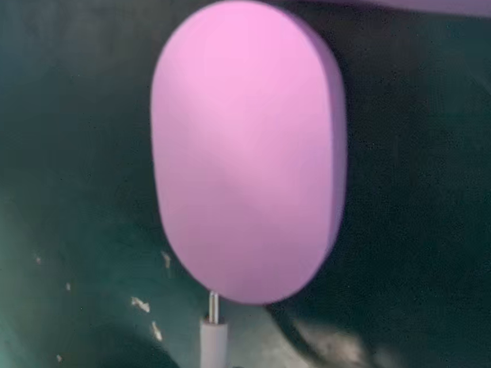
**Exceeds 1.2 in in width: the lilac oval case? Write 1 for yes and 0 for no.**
1

